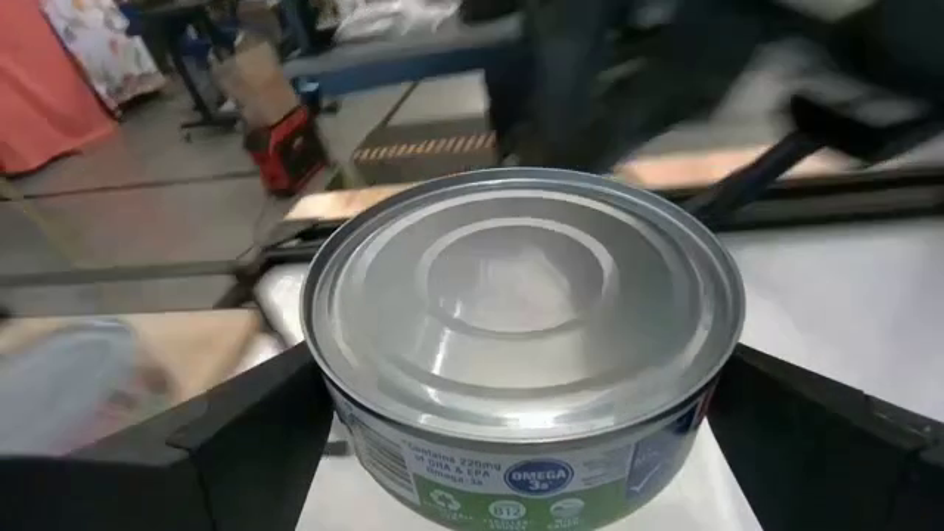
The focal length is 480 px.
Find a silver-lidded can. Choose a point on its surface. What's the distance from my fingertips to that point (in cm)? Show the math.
Where the fingertips would meet: pixel (520, 354), depth ≈ 11.0 cm
Silver-lidded can: pixel (522, 297), depth ≈ 9.4 cm
Forward = object depth - fingertip depth = 9.4 - 11.0 = -1.6 cm
Right of the fingertips ≈ -0.1 cm
Down from the fingertips ≈ -1.4 cm
Total distance = sqrt(forward^2 + right^2 + down^2) = sqrt((-1.6)^2 + (-0.1)^2 + (-1.4)^2) = 2.1 cm
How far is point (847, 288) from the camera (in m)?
0.39
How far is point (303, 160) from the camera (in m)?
2.93
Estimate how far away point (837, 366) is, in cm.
33.6
